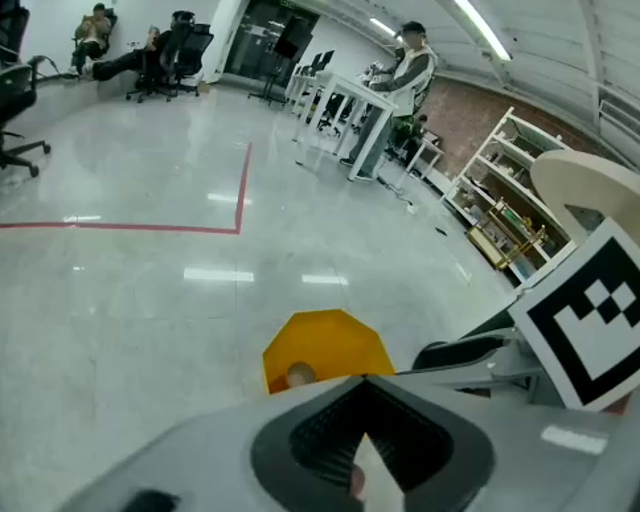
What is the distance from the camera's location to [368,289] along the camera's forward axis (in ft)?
2.791

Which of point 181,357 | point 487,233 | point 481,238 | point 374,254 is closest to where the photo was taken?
point 181,357

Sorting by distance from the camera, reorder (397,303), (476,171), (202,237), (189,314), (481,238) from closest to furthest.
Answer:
(189,314)
(202,237)
(397,303)
(481,238)
(476,171)

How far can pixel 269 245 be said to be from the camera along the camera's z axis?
2.750ft

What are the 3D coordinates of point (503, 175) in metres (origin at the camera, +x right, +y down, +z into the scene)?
(2.479, -1.236, 2.002)

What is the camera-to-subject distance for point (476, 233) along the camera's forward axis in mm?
2132

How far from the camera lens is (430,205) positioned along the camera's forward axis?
253.1 centimetres

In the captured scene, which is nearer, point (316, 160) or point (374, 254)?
point (374, 254)

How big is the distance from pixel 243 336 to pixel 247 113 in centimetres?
309.1

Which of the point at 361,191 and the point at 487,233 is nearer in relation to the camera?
the point at 361,191

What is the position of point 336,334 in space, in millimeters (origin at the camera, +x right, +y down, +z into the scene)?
(31, 161, 390)

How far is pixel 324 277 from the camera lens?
814mm

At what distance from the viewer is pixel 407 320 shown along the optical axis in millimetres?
786

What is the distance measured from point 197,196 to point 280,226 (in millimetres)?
433

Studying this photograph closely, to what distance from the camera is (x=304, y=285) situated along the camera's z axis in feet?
2.452

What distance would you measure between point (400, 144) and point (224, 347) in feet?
7.406

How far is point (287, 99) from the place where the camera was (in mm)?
4960

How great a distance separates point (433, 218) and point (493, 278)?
0.987 m

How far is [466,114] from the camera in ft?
10.194

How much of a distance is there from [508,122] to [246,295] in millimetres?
4669

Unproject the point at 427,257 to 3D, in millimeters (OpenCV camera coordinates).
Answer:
(774, -2, 1304)

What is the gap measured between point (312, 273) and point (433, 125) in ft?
17.129

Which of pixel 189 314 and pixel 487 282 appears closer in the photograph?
pixel 189 314
